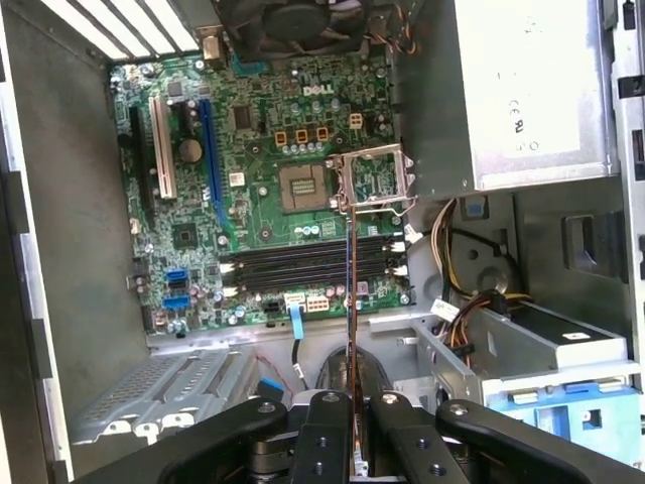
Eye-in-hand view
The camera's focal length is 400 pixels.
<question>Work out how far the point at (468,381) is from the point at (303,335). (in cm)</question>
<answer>Best guess: 17.3 cm.</answer>
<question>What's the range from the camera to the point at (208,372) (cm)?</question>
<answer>The depth is 30.2 cm.</answer>
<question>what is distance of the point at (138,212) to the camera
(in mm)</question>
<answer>I'd estimate 354 mm.</answer>
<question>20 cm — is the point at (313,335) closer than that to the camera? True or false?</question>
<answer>False.</answer>
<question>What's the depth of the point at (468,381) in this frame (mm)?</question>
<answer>About 242 mm.</answer>
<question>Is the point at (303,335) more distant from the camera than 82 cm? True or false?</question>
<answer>False.</answer>
